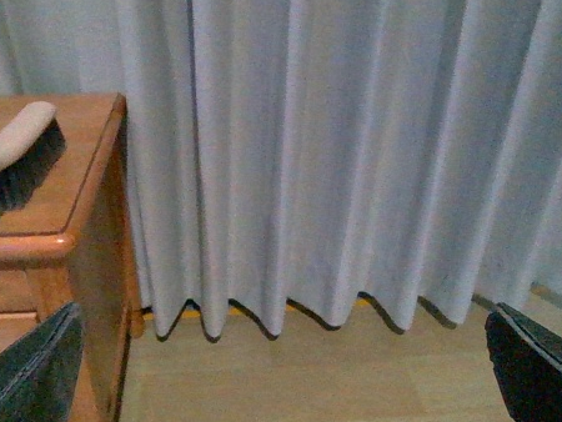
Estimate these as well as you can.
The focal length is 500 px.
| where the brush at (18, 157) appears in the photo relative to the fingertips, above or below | above |
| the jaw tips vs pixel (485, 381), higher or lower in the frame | higher |
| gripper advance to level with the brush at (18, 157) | 36 centimetres |
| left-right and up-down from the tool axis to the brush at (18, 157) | 22 centimetres left, 12 centimetres down |
